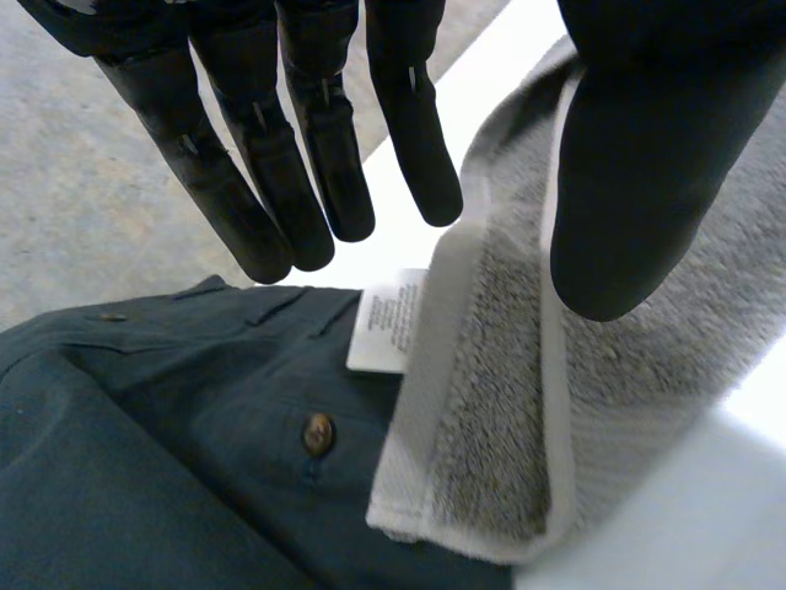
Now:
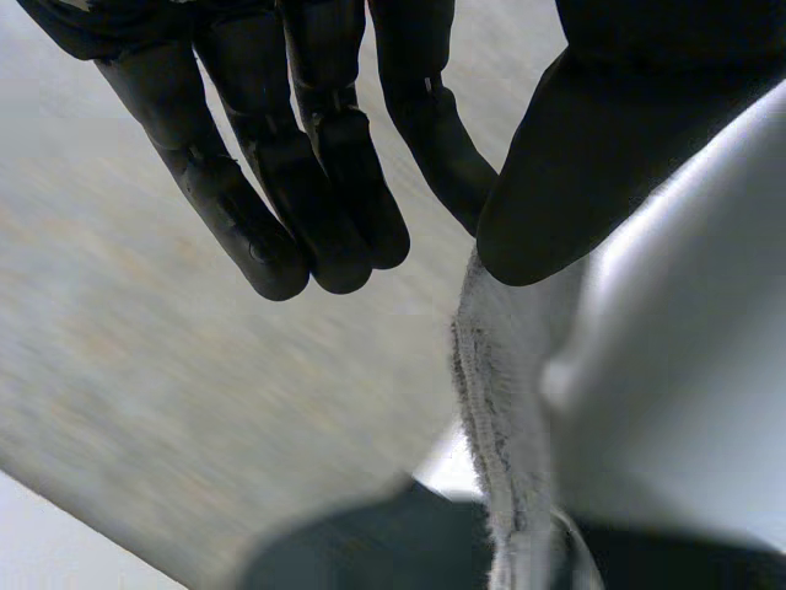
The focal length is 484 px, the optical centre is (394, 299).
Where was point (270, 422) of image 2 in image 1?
[65, 224]
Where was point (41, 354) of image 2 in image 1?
out of view
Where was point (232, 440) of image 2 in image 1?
[13, 241]
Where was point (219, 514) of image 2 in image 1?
[2, 325]
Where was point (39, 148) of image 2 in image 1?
out of view
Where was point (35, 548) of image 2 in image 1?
out of view
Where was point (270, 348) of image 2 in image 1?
[59, 133]
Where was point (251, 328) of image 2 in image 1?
[28, 103]
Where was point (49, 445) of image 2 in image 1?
out of view
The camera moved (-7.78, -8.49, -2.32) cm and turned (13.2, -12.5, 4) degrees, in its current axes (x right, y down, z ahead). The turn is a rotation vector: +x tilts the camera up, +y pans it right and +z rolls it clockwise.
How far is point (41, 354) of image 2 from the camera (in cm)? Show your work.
In image 1: out of view, so can't triangulate
Depth by eye ≈ 53.3 cm
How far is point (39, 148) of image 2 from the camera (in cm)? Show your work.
In image 1: out of view, so can't triangulate
Depth by eye ≈ 52.0 cm
